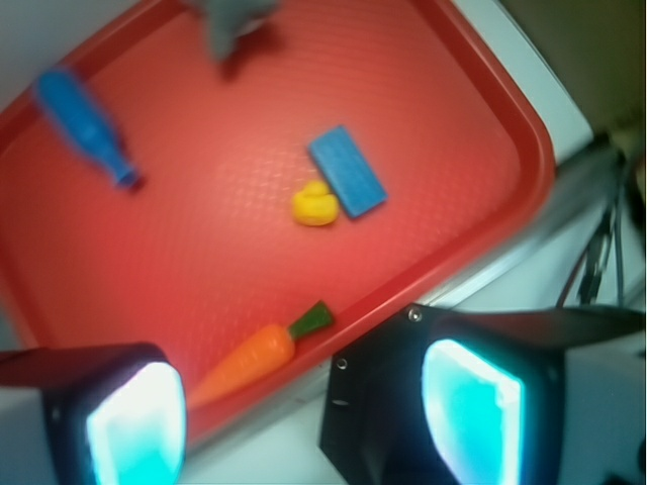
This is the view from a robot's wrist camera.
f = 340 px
- the spot at (645, 244) distance from lens: 232mm
- distance from camera to the spot at (353, 173): 225mm
- the spot at (232, 351) to the spot at (177, 164) straight line: 145mm
- the spot at (36, 237) depth value: 251mm
- line length the spot at (300, 56) to the spot at (353, 173): 102mm
- camera depth of the spot at (177, 164): 247mm
